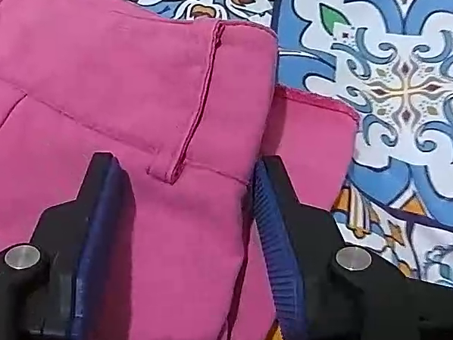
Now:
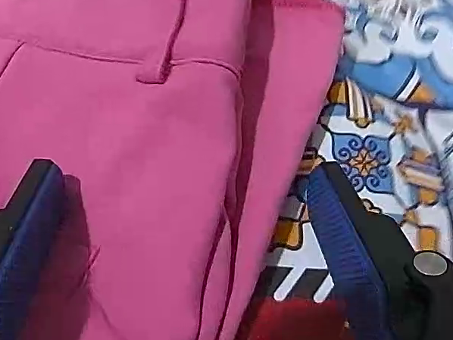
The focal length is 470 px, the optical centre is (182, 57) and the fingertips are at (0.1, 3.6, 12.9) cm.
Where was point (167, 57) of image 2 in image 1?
[181, 156]
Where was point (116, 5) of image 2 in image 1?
[133, 79]
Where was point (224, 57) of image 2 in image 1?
[240, 169]
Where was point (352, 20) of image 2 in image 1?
[360, 122]
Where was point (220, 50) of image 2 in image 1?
[237, 161]
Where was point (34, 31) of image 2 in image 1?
[41, 84]
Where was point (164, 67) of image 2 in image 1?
[176, 166]
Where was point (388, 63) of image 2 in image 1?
[387, 170]
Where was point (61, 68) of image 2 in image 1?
[67, 136]
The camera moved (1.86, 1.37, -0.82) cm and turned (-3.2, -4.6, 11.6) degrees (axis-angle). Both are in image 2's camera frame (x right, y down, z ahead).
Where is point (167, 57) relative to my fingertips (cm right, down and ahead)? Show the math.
In image 1: (181, 156)
Lens distortion: small
With the camera's turn undone = (181, 156) rotated by (3.2, 4.6, -11.6) degrees = (236, 124)
Shift in x = 236 - 167 = 69 px
Pixels from centre = 236 - 182 = 54 px
Depth = (focal length * move right - pixels from centre * move ahead) / shift = (470 * 1.86 - 54 * (-0.82)) / 69 = (874.2 - (-44.28)) / 69 = 918.48 / 69 = 13.3 cm
Right of the camera = (x - centre x) * depth / focal length = (167 - 182) * 13.3 / 470 = -0.4 cm
Down from the camera = (y - centre y) * depth / focal length = (57 - 57) * 13.3 / 470 = 0.0 cm
From the fingertips = (right, down, depth) - fingertips = (-0.4, 0.0, 13.3) - (0.1, 3.6, 12.9) = (-0.5, -3.6, 0.4) cm
If I closed now, would that point be between the fingertips? no
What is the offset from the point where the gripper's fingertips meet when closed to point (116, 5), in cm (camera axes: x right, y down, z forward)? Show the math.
In image 1: (133, 79)
Lens distortion: small
With the camera's turn undone = (133, 79) rotated by (3.2, 4.6, -11.6) degrees = (173, 58)
Shift in x = 173 - 116 = 57 px
Pixels from centre = 173 - 182 = -9 px
Depth = (focal length * move right - pixels from centre * move ahead) / shift = (470 * 1.86 - (-9) * (-0.82)) / 57 = (874.2 - 7.38) / 57 = 866.82 / 57 = 15.2 cm
Right of the camera = (x - centre x) * depth / focal length = (116 - 182) * 15.2 / 470 = -2.1 cm
Down from the camera = (y - centre y) * depth / focal length = (5 - 57) * 15.2 / 470 = -1.7 cm
From the fingertips = (right, down, depth) - fingertips = (-2.1, -1.7, 15.2) - (0.1, 3.6, 12.9) = (-2.2, -5.3, 2.3) cm
If I closed now, would that point be between the fingertips? no
